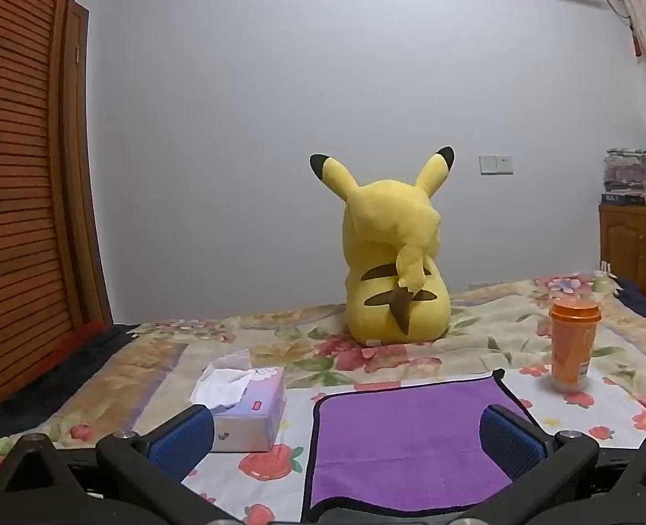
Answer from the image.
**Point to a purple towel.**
(401, 440)

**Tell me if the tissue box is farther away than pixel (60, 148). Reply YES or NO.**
NO.

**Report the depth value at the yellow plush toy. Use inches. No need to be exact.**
The depth is 34in.

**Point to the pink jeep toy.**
I don't see any pink jeep toy in this image.

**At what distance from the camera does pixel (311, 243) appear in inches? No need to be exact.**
74in from the camera.

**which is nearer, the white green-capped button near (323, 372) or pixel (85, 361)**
I can't see the white green-capped button here.

